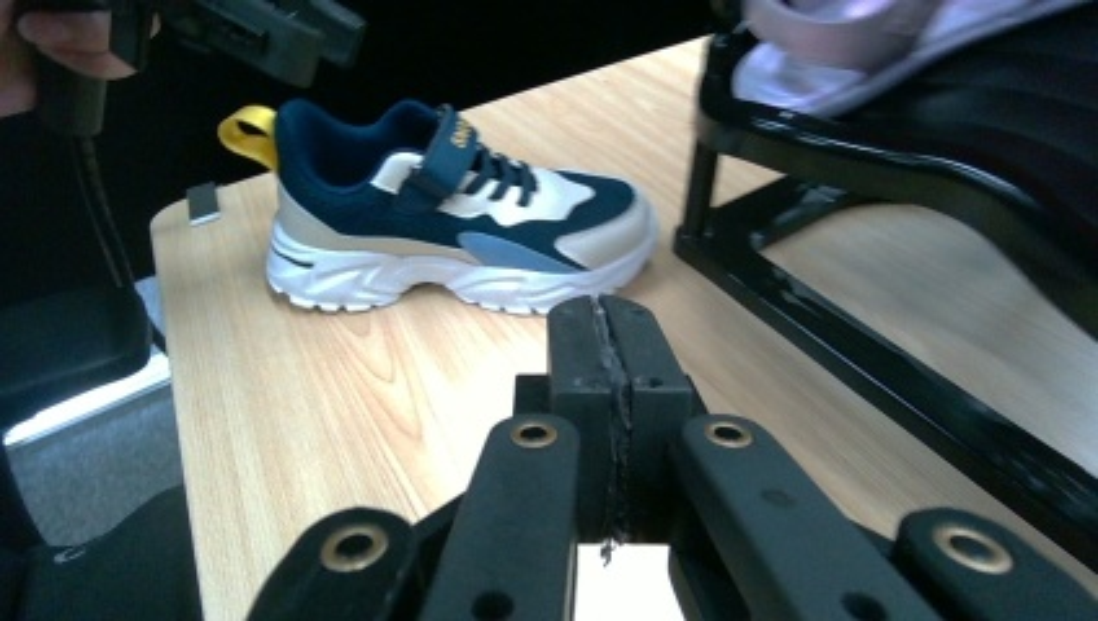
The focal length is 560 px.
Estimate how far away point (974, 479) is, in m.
0.227
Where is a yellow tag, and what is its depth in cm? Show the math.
Pixel: (244, 130)
Opposite edges: (221, 138), (273, 138)
Apparent span = 273 - 221 = 52 px
Real span: about 2.6 cm
Distance from the camera = focal length * real span / apparent span = 560 * 2.6 / 52 = 28.0 cm
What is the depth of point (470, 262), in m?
0.304
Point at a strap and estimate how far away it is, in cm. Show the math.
Pixel: (433, 182)
Opposite edges: (418, 210), (463, 123)
Apparent span = sqrt((463 - 418)^2 + (210 - 123)^2) = 98 px
Real span: about 4.9 cm
Distance from the camera = focal length * real span / apparent span = 560 * 4.9 / 98 = 28.0 cm
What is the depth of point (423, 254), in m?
0.303
